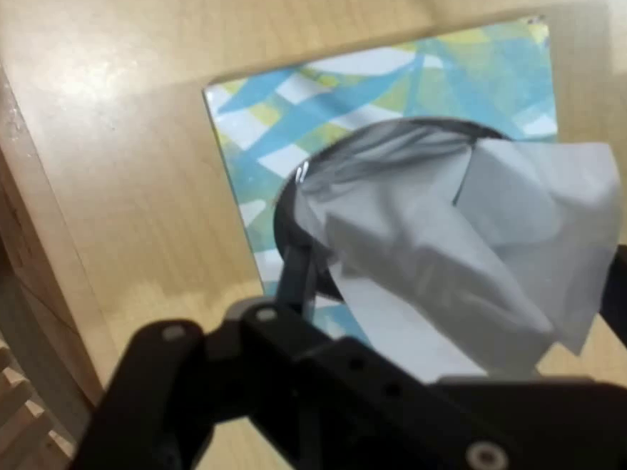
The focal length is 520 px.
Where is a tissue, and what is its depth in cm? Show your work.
Location: (429, 235)
Endpoints: (327, 249), (615, 249)
Span in the image = 615 - 327 = 288 px
True span: about 8.5 cm
Distance from the camera = focal length * true span / span in the image = 520 * 8.5 / 288 = 15.3 cm
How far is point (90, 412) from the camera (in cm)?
64.5
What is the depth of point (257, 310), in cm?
11.5
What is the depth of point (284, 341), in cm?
10.5
